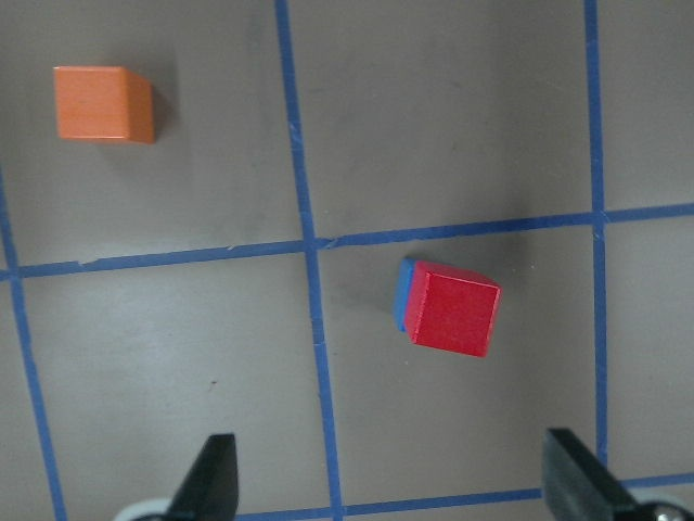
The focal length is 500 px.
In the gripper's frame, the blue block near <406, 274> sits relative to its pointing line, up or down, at 2 centimetres up.
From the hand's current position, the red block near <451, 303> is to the right.
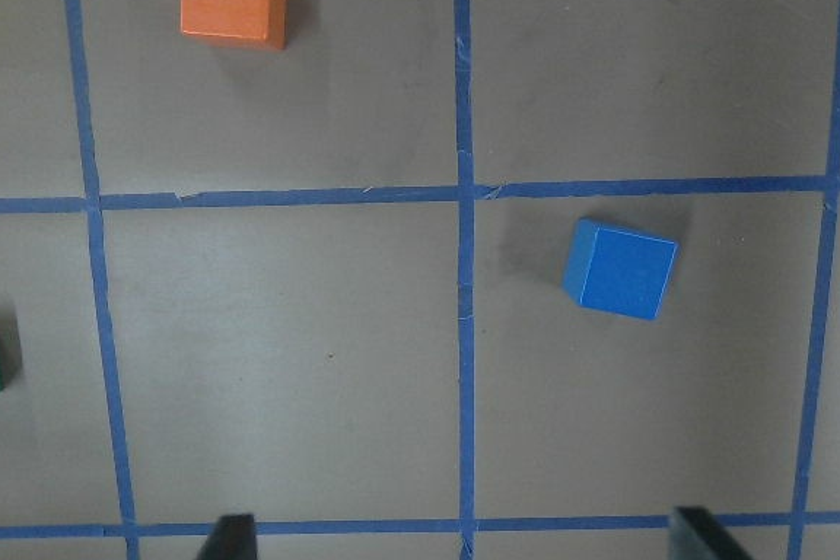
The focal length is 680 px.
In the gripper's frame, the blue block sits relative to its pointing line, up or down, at 4 centimetres up.
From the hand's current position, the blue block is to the right.
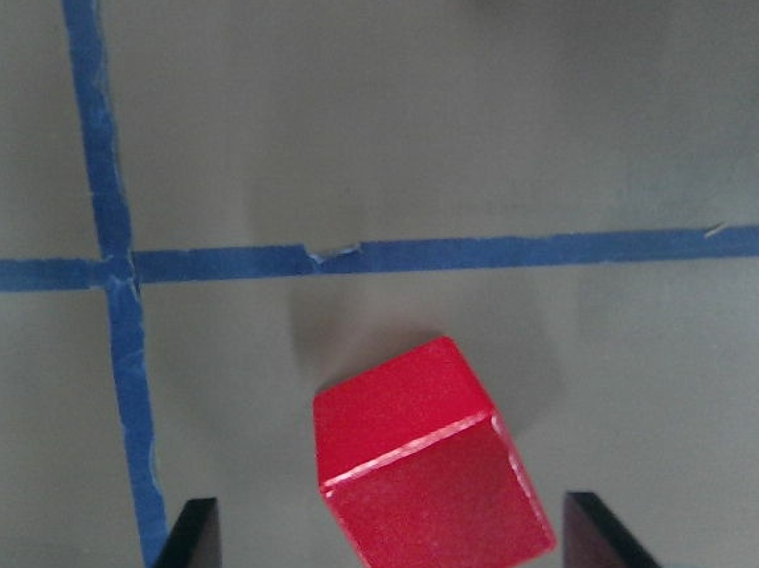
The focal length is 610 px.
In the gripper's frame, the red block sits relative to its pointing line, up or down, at 1 centimetre up.
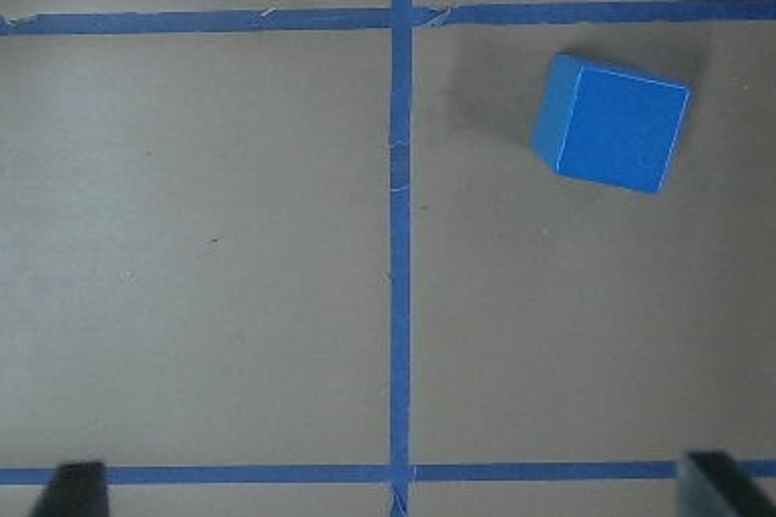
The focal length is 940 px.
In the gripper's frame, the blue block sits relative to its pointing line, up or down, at 4 centimetres up.
